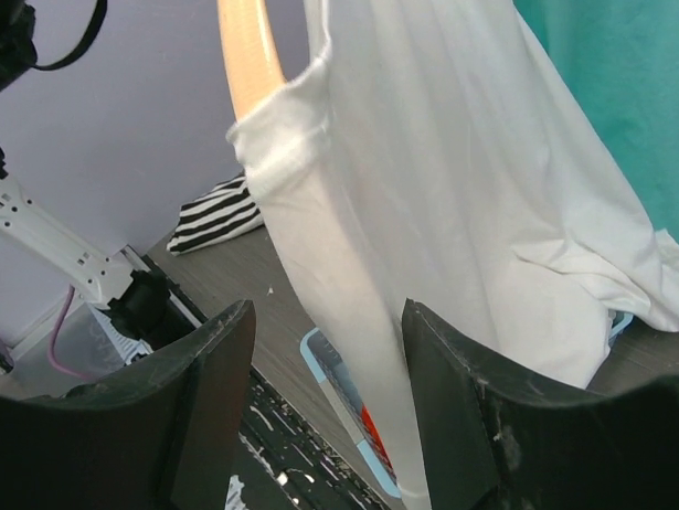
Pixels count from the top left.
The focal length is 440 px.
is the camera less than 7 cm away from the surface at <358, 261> no
